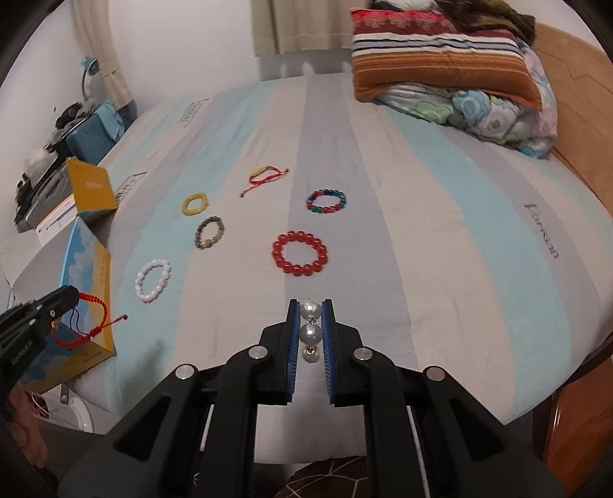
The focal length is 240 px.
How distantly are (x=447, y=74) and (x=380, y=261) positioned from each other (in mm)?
654

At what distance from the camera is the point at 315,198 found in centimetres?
39.6

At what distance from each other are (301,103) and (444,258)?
0.73 meters

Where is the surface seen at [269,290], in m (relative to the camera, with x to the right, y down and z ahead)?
(-0.055, 0.051, 0.294)

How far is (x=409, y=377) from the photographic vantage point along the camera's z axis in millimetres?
66

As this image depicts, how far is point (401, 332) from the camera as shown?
0.25 metres

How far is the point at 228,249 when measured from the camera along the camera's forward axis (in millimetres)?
338

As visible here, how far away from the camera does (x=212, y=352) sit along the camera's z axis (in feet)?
0.80

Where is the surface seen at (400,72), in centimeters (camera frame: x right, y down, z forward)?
(28.2, -57.2, 56.3)

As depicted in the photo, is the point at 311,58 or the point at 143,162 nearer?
the point at 143,162

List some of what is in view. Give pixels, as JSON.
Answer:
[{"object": "pearl strand", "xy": [310, 334]}]

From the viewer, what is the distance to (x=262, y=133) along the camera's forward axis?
0.61 m

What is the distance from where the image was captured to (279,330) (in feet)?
0.30

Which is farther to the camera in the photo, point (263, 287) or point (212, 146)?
point (212, 146)

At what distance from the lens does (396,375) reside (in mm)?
61

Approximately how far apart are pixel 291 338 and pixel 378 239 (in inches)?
10.63

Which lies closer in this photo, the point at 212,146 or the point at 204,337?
the point at 204,337

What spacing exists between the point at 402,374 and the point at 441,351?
21.3cm
